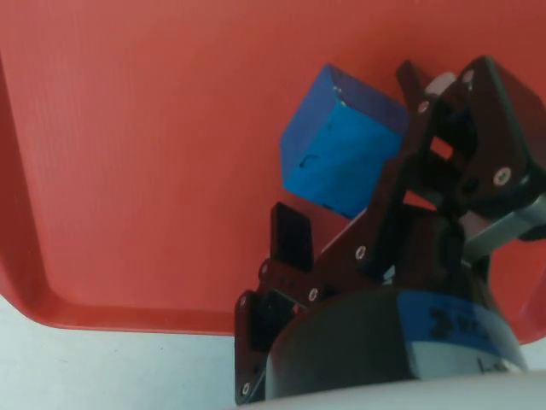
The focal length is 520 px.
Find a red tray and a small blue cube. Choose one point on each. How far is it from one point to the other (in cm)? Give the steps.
Red tray: at (152, 107), depth ≈ 26.8 cm
Small blue cube: at (347, 127), depth ≈ 22.1 cm
Offset in the image plane ≈ 9.6 cm
Depth offset = 26.8 - 22.1 = 4.7 cm
Distance = √(offset in the image plane² + depth offset²) = √(9.6² + 4.7²) = 10.7 cm
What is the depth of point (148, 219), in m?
0.310
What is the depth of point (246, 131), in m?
0.277
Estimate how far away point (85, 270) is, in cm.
33.2
